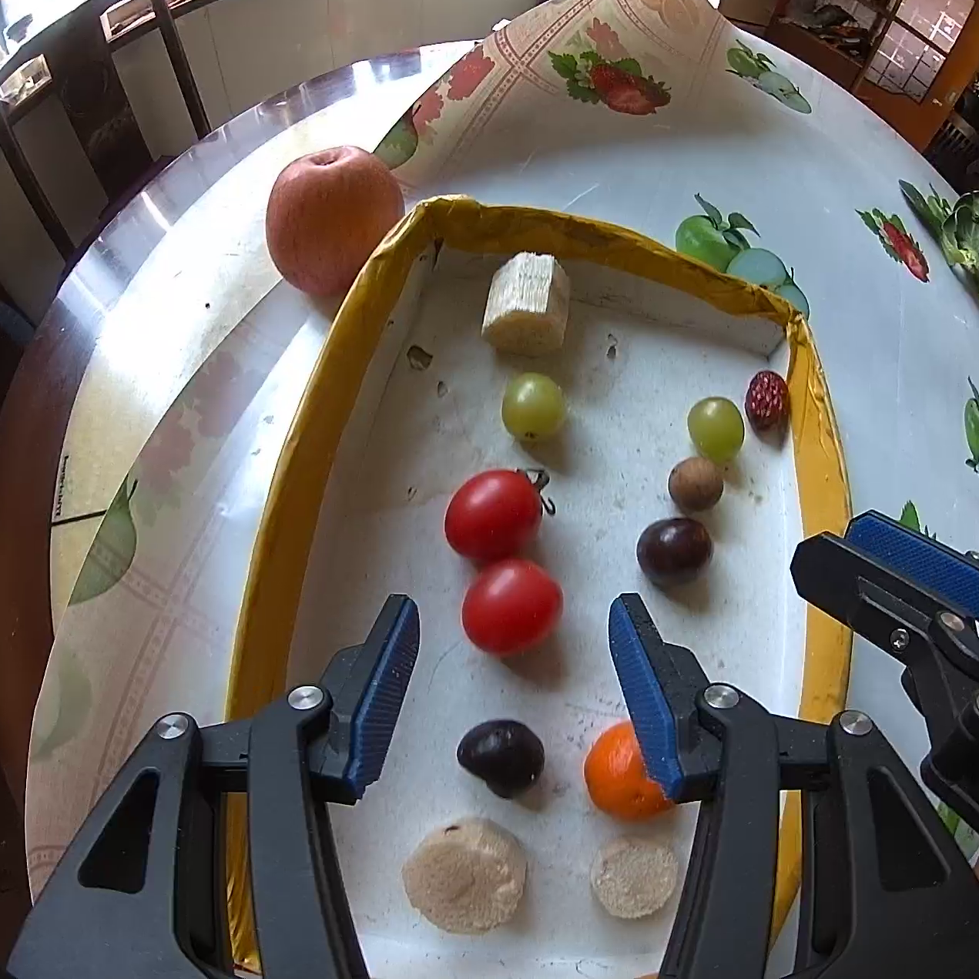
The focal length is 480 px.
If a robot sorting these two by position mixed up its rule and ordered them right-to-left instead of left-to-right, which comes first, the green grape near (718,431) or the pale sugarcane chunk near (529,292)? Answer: the green grape
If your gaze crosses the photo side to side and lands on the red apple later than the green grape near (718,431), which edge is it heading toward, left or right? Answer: left
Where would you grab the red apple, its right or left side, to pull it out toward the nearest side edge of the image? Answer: left
